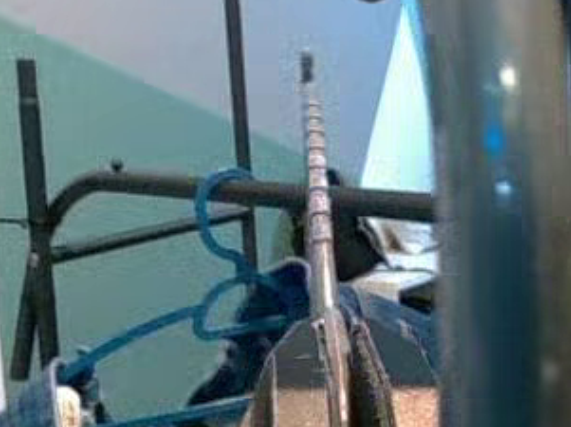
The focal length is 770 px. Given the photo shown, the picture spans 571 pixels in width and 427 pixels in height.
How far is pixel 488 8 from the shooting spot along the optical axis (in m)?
0.058

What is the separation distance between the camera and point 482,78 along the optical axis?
58 millimetres

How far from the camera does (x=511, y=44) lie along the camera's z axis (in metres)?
0.058

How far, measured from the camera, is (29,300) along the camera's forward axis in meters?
0.825

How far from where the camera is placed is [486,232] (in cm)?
5.8

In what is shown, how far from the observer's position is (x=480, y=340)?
0.058 meters

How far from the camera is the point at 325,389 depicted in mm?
82

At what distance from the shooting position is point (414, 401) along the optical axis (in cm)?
7.8

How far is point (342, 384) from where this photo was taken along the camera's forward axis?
84 millimetres
